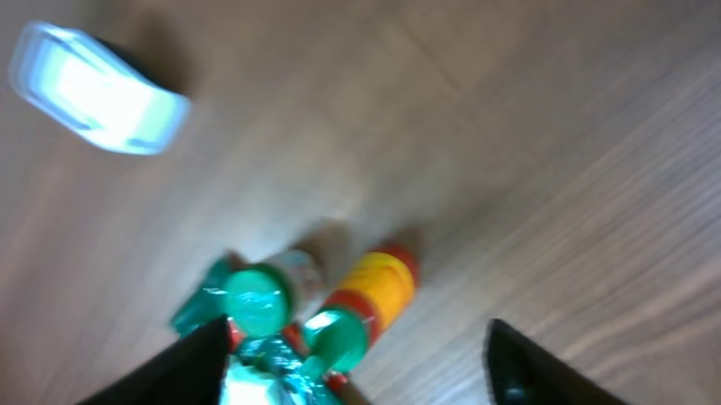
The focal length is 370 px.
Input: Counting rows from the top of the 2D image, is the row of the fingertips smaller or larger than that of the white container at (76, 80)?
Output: Larger
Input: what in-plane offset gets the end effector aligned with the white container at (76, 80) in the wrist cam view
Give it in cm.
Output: Left by 29.5 cm / up by 3.0 cm
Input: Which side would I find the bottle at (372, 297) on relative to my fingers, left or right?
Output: Right
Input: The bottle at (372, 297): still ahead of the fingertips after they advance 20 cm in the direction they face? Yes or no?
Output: No
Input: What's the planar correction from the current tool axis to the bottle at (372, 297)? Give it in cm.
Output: Right by 1.0 cm / down by 10.0 cm
